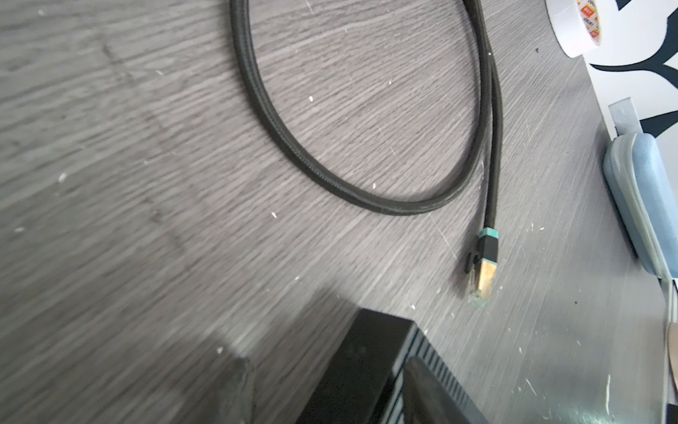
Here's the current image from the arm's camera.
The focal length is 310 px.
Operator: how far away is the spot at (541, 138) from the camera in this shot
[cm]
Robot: It's 27.9 cm away.
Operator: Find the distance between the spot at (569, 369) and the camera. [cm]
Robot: 25.1 cm or so.
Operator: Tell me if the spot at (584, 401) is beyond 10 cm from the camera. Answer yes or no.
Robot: yes
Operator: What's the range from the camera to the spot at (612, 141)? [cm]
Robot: Somewhere near 39.3 cm.
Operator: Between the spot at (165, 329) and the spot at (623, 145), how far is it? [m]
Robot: I'd say 0.486 m.
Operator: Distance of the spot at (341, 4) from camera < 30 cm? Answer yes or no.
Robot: yes
